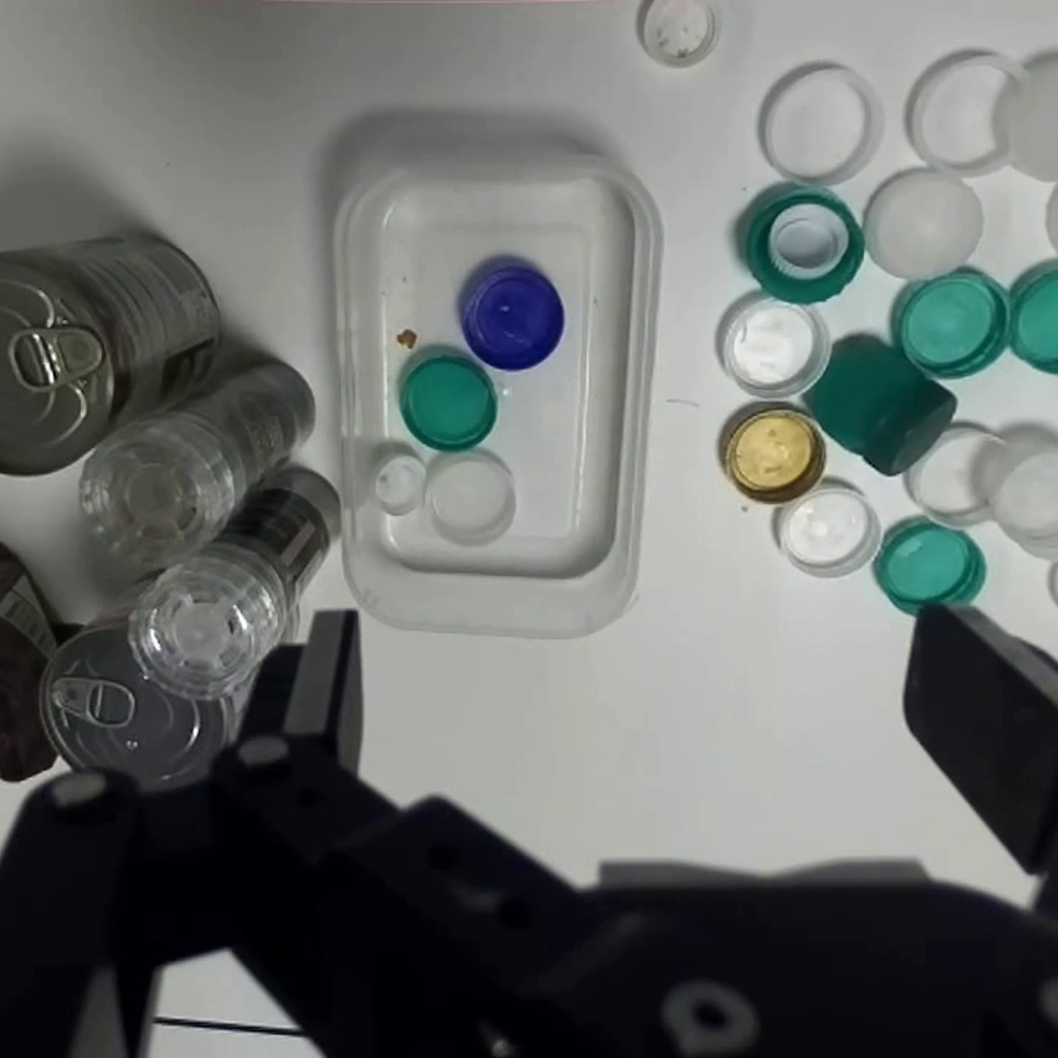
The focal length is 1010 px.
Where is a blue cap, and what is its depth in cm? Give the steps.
Pixel: (510, 306)
Edges: (512, 263), (512, 371)
Size in the image = 371 − 263 = 108 px
True size ≈ 4.2 cm
Depth = focal length × true size ÷ size in the image = 1010 × 4.2 ÷ 108 = 39.3 cm
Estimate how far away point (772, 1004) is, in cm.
7.1
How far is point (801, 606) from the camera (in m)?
0.436
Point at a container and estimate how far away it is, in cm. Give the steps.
Pixel: (60, 335)
Edges: (48, 247), (76, 459)
Size in the image = √((76 − 48)² + (459 − 247)²) = 214 px
True size ≈ 7.0 cm
Depth = focal length × true size ÷ size in the image = 1010 × 7.0 ÷ 214 = 33.0 cm
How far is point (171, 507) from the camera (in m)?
0.321
